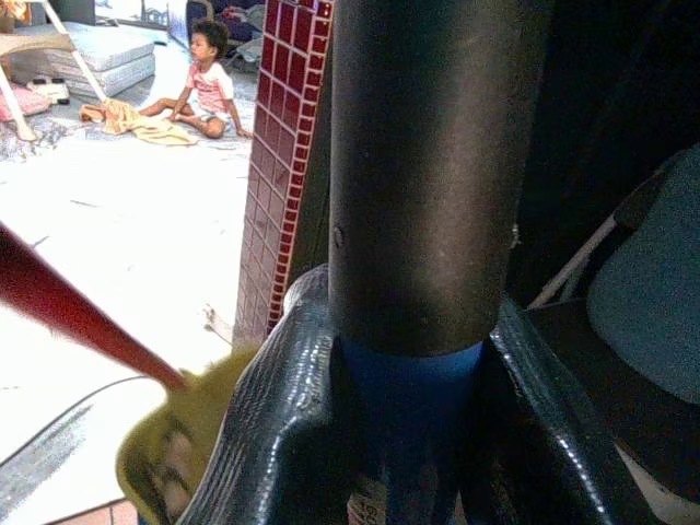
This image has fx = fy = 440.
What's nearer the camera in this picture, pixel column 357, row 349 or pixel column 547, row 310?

Pixel column 357, row 349.

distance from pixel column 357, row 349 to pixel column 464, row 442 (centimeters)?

Approx. 2.5 centimeters.

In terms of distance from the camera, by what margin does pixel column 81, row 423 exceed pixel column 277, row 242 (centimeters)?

Approx. 22.6 centimeters.

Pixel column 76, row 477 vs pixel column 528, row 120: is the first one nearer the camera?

No.

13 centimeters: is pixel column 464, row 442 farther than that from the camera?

No.

